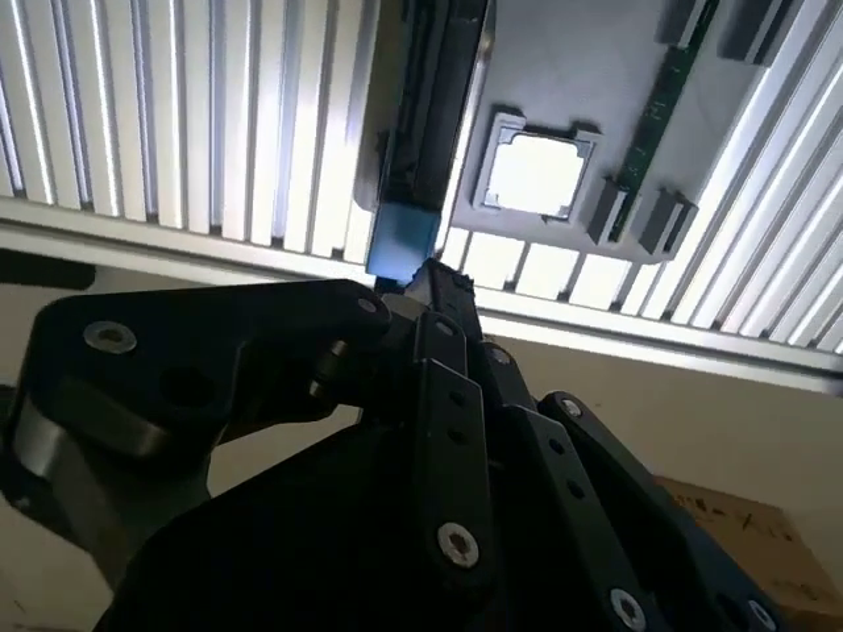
How broad is the blue plastic rail?
Approx. 2.0 centimeters.

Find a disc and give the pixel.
Disc not visible.

